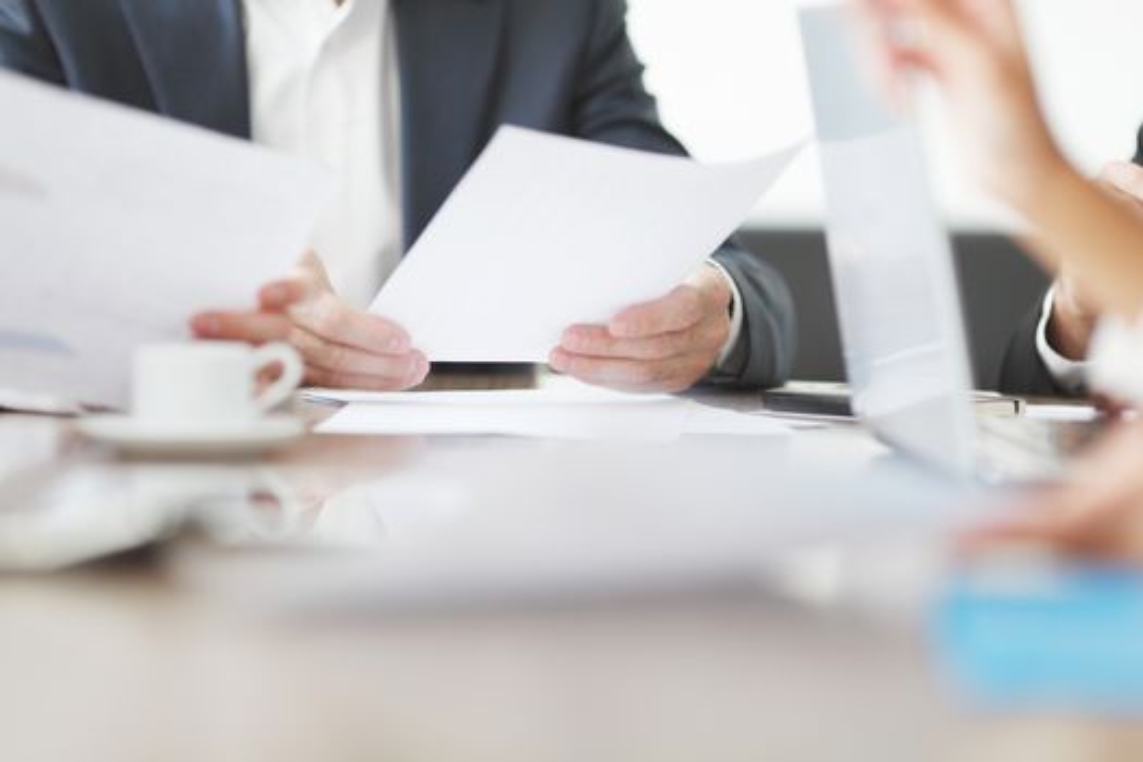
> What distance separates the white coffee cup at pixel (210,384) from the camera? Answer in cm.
111 centimeters.
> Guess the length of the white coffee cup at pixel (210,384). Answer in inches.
4 inches.
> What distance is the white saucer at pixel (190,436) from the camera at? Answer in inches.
42 inches.
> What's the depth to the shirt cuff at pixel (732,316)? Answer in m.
1.57 meters.
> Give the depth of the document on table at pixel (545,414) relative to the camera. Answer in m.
1.28 meters.
